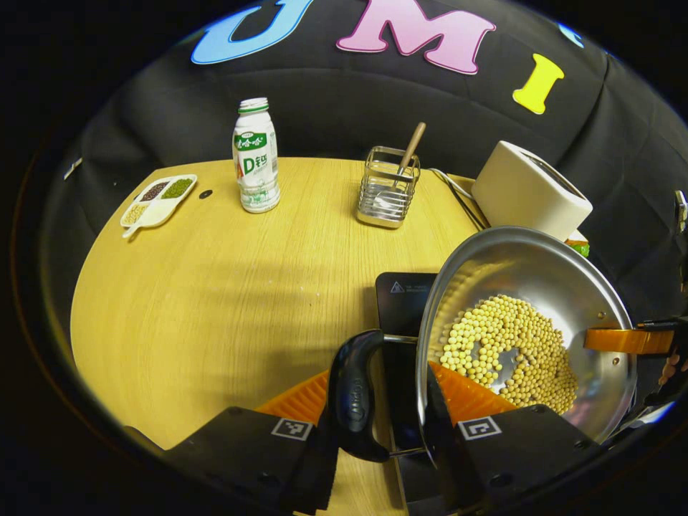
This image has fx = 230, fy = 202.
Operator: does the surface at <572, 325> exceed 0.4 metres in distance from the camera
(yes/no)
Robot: No
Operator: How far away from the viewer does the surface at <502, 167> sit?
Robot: 31.2 centimetres
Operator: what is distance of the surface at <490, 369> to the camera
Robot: 16.1 centimetres
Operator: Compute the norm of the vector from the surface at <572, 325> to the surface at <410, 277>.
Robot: 23.8 centimetres
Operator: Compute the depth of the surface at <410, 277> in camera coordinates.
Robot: 21.4 centimetres
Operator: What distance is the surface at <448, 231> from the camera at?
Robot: 35.4 centimetres
